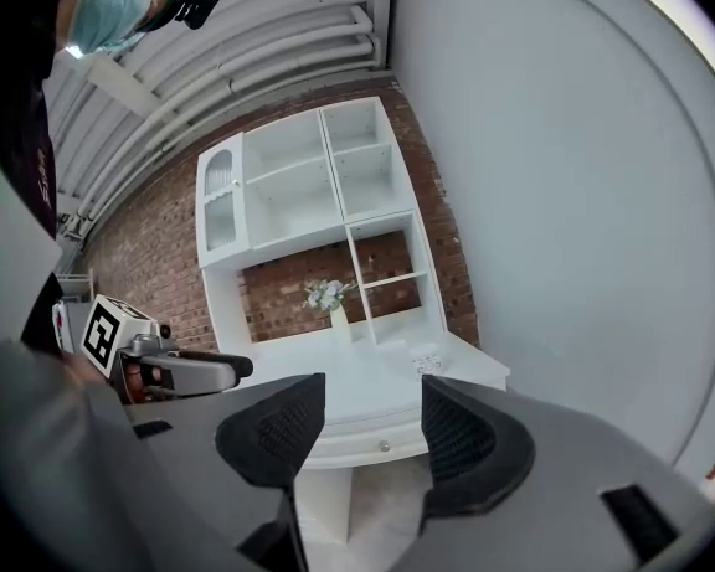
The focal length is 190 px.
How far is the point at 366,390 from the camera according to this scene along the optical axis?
45.0cm

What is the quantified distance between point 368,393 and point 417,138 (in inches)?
55.79

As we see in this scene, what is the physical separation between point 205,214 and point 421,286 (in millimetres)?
1107

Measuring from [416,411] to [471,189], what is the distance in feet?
3.07

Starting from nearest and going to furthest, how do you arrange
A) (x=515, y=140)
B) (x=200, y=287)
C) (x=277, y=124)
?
(x=515, y=140)
(x=277, y=124)
(x=200, y=287)

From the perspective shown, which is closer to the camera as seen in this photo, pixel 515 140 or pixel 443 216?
pixel 515 140

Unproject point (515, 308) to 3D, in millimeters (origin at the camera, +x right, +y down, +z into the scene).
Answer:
(659, 96, 634)

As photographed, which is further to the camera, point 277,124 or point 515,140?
point 277,124

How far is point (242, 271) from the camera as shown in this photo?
3.544 feet

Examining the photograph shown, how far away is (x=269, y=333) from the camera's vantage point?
3.528ft

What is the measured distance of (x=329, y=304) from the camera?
2.641 ft

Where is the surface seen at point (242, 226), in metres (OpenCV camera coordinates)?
(-0.499, -0.255, 0.726)

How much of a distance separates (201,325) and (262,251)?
86.6 centimetres

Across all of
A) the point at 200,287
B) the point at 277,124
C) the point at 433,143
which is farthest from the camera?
the point at 200,287

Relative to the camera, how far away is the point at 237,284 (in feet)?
3.27

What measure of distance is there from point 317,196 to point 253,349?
948mm

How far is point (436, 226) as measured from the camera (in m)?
1.00

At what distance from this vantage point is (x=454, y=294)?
997 millimetres

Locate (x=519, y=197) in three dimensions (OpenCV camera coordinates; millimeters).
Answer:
(558, -307, 483)

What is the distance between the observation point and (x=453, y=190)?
909mm

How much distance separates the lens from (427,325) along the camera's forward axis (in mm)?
810

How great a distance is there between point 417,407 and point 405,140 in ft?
4.55

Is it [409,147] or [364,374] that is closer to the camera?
[364,374]
